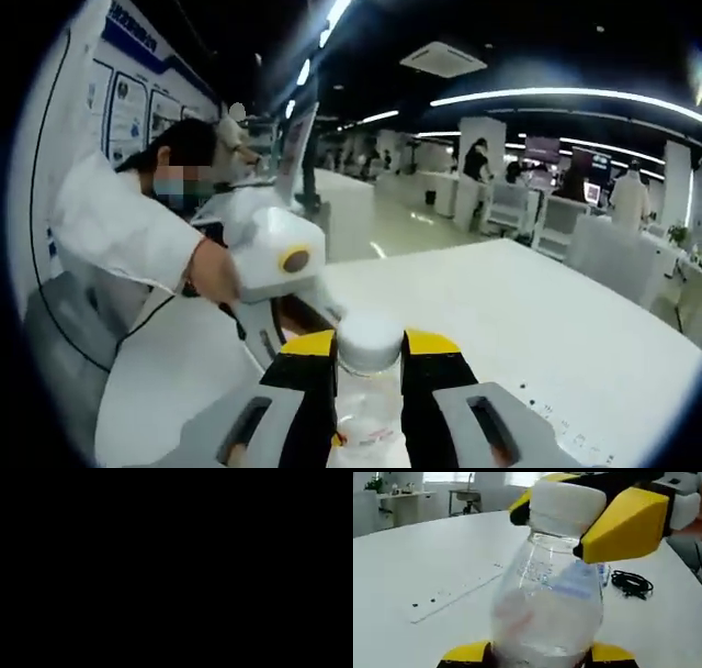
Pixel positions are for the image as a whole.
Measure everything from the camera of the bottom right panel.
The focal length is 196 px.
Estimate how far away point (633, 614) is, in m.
0.33
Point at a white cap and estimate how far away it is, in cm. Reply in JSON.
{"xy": [564, 509], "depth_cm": 7.2}
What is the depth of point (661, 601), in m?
0.39
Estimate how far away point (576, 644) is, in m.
0.08
